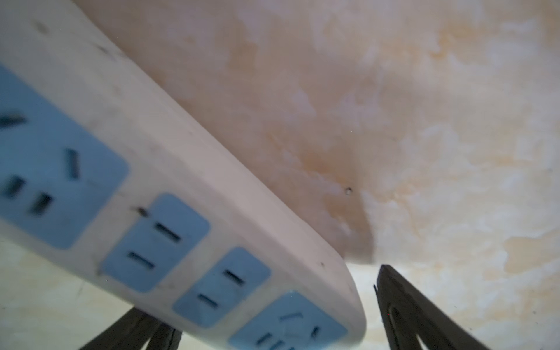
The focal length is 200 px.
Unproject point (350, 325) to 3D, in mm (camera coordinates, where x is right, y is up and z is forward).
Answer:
(24, -54, 71)

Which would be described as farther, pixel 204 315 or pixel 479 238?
pixel 479 238

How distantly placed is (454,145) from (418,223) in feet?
0.119

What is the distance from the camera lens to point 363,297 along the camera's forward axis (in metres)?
0.110

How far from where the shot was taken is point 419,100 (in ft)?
0.240

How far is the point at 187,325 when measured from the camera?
6.4cm

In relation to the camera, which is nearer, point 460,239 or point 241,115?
point 241,115

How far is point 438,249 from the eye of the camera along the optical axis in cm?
10.1

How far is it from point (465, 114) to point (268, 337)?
0.108 m

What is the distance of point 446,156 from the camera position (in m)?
0.082

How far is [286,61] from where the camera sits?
0.065 metres

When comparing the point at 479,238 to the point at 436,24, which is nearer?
the point at 436,24

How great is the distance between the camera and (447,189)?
88mm

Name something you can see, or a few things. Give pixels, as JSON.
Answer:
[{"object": "white strip", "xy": [182, 170]}]

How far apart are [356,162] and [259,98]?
45 mm

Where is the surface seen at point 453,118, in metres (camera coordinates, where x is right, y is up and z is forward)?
(0.067, 0.017, 0.077)

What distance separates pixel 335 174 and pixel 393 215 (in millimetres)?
36

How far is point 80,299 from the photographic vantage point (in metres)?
0.094
